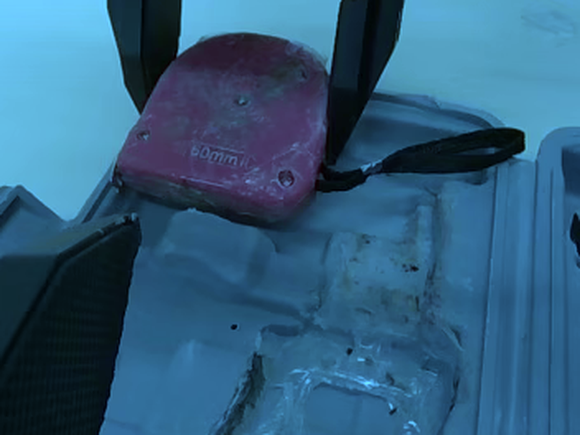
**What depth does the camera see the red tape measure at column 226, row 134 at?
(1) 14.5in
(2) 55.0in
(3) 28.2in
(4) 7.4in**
4

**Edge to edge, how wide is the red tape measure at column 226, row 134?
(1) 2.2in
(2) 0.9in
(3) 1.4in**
1

